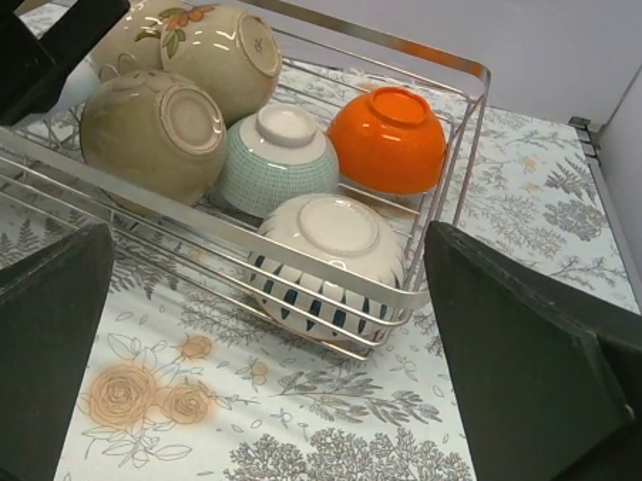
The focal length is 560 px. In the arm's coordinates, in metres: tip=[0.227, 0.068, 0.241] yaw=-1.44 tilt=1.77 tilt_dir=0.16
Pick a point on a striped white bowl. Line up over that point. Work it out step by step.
Striped white bowl: at (326, 245)
Where the gripper would land: below the picture
Gap right in the picture ≈ 0.054 m
Gap up in the picture ≈ 0.141 m
Picture right, in the arm's axes = (cos(yaw), sin(yaw)) = (cos(-1.44), sin(-1.44)) = (0.130, -0.991)
Picture up, in the arm's axes = (-sin(yaw), cos(yaw)) = (0.991, 0.130)
Move = gap right · picture right + gap up · picture up = 0.054 · (0.130, -0.991) + 0.141 · (0.991, 0.130) = (0.147, -0.035) m
Goal = tip + move = (0.227, 0.068) + (0.147, -0.035) = (0.374, 0.033) m
Distance to move = √(0.147² + (-0.035)²) = 0.151 m
Lined up already (within 0.02 m)? 0.151 ≥ 0.02, so no
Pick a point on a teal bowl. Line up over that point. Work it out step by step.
Teal bowl: at (274, 160)
Where the gripper would land: below the picture
Gap right in the picture ≈ 0.022 m
Gap up in the picture ≈ 0.235 m
Picture right, in the arm's axes = (cos(yaw), sin(yaw)) = (cos(-1.44), sin(-1.44)) = (0.130, -0.991)
Picture up, in the arm's axes = (-sin(yaw), cos(yaw)) = (0.991, 0.130)
Move = gap right · picture right + gap up · picture up = 0.022 · (0.130, -0.991) + 0.235 · (0.991, 0.130) = (0.236, 0.009) m
Goal = tip + move = (0.227, 0.068) + (0.236, 0.009) = (0.463, 0.077) m
Distance to move = √(0.236² + 0.009²) = 0.236 m
Lined up already (within 0.02 m)? 0.236 ≥ 0.02, so no
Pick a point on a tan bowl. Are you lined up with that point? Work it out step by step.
Tan bowl: at (150, 131)
Where the gripper would land: below the picture
Gap right in the picture ≈ -0.067 m
Gap up in the picture ≈ 0.197 m
Picture right, in the arm's axes = (cos(yaw), sin(yaw)) = (cos(-1.44), sin(-1.44)) = (0.130, -0.991)
Picture up, in the arm's axes = (-sin(yaw), cos(yaw)) = (0.991, 0.130)
Move = gap right · picture right + gap up · picture up = -0.067 · (0.130, -0.991) + 0.197 · (0.991, 0.130) = (0.187, 0.092) m
Goal = tip + move = (0.227, 0.068) + (0.187, 0.092) = (0.414, 0.160) m
Distance to move = √(0.187² + 0.092²) = 0.208 m
Lined up (within 0.02 m)? 0.208 ≥ 0.02, so no
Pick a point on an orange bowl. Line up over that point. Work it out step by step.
Orange bowl: at (390, 140)
Where the gripper would land: below the picture
Gap right in the picture ≈ 0.121 m
Gap up in the picture ≈ 0.280 m
Picture right, in the arm's axes = (cos(yaw), sin(yaw)) = (cos(-1.44), sin(-1.44)) = (0.130, -0.991)
Picture up, in the arm's axes = (-sin(yaw), cos(yaw)) = (0.991, 0.130)
Move = gap right · picture right + gap up · picture up = 0.121 · (0.130, -0.991) + 0.280 · (0.991, 0.130) = (0.293, -0.084) m
Goal = tip + move = (0.227, 0.068) + (0.293, -0.084) = (0.520, -0.016) m
Distance to move = √(0.293² + (-0.084)²) = 0.305 m
Lined up already (within 0.02 m)? 0.305 ≥ 0.02, so no
